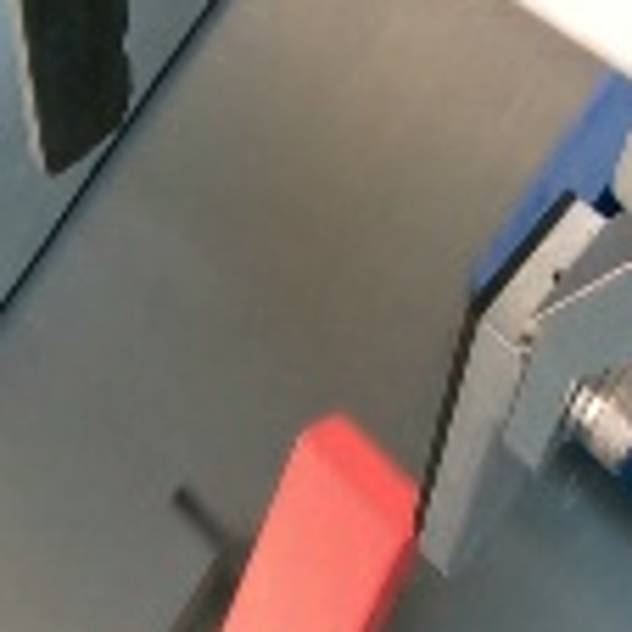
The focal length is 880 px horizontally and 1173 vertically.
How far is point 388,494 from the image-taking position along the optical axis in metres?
0.263

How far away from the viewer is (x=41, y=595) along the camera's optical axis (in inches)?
14.95

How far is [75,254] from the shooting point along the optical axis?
429 millimetres

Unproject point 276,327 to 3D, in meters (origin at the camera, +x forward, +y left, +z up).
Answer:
(0.401, 0.019, -0.004)

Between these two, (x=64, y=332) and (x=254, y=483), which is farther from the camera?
(x=64, y=332)

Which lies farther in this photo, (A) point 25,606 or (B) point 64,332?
(B) point 64,332

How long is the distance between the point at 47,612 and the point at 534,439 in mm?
312

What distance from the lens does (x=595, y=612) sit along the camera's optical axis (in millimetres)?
345

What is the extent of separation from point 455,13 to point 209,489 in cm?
20.3

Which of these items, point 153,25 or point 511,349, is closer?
point 511,349

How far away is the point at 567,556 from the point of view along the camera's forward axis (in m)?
0.353

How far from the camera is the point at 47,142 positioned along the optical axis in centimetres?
16.2

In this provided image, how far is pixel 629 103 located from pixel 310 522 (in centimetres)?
18.1

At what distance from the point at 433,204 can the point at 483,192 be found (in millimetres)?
22

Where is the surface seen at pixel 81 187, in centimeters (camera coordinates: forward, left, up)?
(43.5, 11.8, 4.8)

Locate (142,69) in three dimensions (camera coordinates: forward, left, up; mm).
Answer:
(441, 87, 91)

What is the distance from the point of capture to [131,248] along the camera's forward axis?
42.5cm

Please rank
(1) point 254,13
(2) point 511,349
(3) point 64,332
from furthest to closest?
1. (1) point 254,13
2. (3) point 64,332
3. (2) point 511,349

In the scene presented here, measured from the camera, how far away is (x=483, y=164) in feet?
1.342

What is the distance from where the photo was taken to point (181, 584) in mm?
372

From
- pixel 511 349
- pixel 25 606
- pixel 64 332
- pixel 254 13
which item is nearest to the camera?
pixel 511 349

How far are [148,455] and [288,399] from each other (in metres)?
0.067

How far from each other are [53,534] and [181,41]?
197 mm
